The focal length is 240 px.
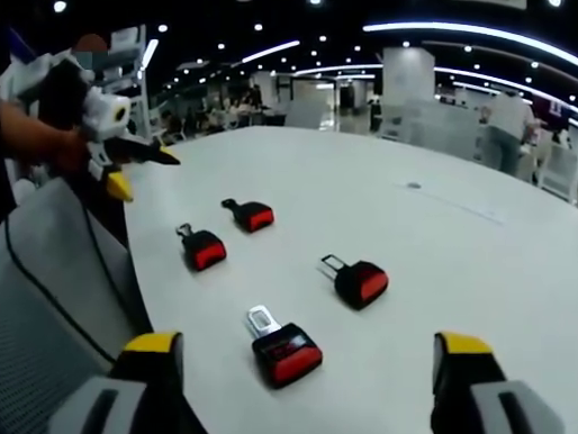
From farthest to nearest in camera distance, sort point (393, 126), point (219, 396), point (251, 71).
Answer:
point (251, 71) > point (393, 126) > point (219, 396)

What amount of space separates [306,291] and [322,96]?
20.084 ft

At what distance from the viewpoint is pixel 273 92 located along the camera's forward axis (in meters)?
5.879

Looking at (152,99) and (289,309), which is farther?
(152,99)

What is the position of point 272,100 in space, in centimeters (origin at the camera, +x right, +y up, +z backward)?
(-45.6, 314.4, -586.5)

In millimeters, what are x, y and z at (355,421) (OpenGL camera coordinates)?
(52, -161, -131)

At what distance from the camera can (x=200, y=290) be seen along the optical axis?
279 millimetres

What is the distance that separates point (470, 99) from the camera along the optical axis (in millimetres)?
4124

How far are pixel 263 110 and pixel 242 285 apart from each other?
584.5 centimetres

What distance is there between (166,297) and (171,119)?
574.2 centimetres

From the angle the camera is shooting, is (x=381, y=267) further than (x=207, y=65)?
No

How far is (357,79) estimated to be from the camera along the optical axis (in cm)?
520.4

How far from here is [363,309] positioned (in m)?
0.238

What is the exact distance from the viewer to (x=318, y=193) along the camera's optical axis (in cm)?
52.4

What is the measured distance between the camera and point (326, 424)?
132 mm

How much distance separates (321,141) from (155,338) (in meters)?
1.113

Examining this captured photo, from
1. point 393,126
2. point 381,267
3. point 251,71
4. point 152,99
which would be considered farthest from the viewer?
point 251,71

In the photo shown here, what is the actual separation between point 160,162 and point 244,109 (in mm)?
5823

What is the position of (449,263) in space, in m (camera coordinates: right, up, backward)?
(0.234, -0.065, -0.286)

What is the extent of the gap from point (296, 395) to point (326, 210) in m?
0.338

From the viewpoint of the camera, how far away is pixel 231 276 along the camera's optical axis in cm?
30.3

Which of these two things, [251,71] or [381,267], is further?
[251,71]

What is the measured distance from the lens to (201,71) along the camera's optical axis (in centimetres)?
516.3
